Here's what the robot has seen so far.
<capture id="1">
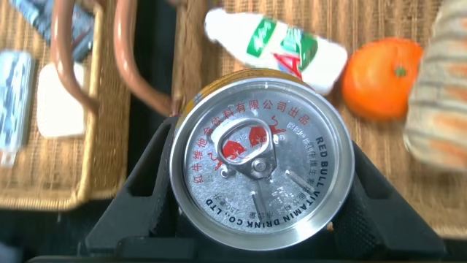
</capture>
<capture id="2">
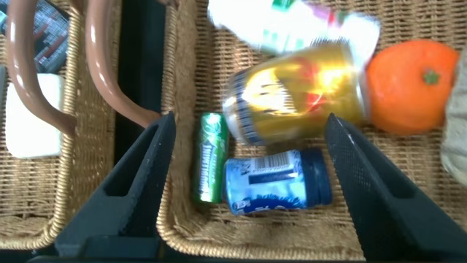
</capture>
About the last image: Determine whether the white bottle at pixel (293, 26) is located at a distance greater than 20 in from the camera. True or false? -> false
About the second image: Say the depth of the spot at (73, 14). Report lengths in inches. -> 7.9
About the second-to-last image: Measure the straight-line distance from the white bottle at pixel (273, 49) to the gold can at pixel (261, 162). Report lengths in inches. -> 6.6
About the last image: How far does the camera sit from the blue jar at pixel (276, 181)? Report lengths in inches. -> 7.4
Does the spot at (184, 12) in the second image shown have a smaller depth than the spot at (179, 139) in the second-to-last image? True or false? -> false
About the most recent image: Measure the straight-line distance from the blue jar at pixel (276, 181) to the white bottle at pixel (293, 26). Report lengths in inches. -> 5.0
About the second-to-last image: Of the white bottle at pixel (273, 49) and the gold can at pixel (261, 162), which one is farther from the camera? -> white bottle
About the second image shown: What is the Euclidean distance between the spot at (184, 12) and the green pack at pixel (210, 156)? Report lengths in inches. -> 5.3
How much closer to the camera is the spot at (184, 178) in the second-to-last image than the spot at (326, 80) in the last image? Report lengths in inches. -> 2.9
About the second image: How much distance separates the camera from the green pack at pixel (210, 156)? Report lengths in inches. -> 8.8
